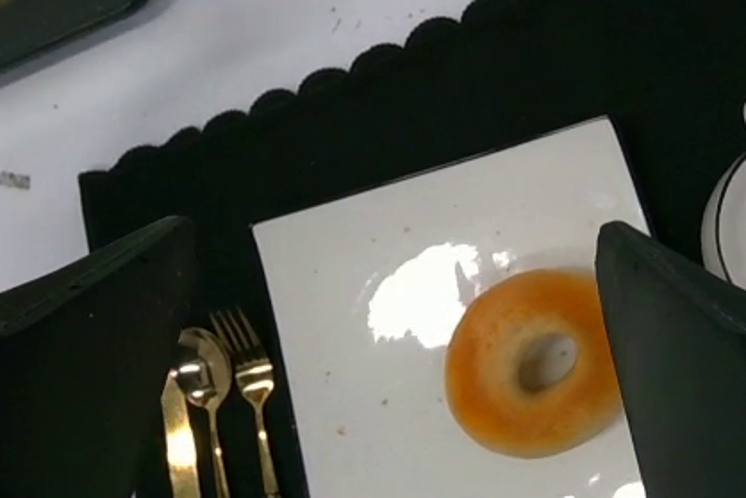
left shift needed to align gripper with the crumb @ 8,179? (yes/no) yes
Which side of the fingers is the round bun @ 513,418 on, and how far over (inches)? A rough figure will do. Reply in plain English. Measured left/right from the fingertips, the round bun @ 513,418 sits 2 in to the right.
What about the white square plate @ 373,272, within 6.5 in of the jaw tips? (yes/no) no
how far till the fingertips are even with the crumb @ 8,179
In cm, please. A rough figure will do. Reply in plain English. The along-axis distance from the fingertips to the crumb @ 8,179 works out to 22 cm.
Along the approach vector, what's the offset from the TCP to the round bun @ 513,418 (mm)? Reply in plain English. The axial distance from the jaws to the round bun @ 513,418 is 32 mm.
